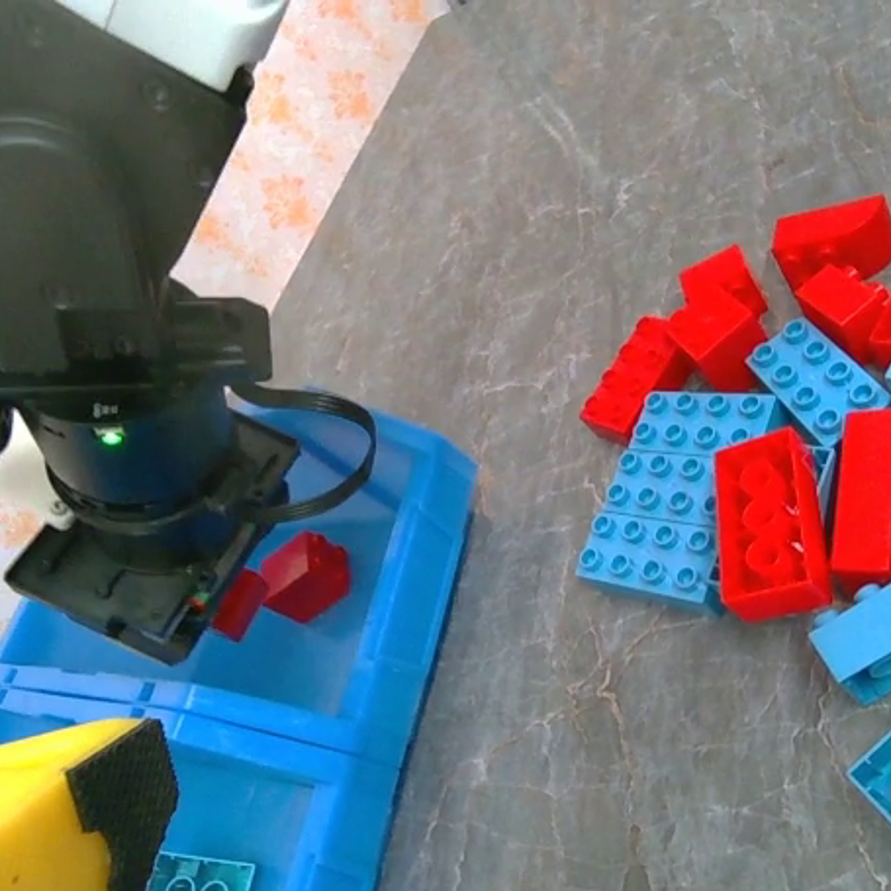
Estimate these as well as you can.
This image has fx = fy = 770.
Which side of the red studs-up brick at pixel (x=306, y=576), right or left from the camera's view, is nearer to the red studded plastic brick at pixel (x=772, y=549) for a hand to reach in? Return JSON.

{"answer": "right"}

After rotating the picture a whole turn, is the red studded plastic brick at pixel (x=772, y=549) on the left or right of the red studs-up brick at pixel (x=306, y=576)? Return JSON.

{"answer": "right"}

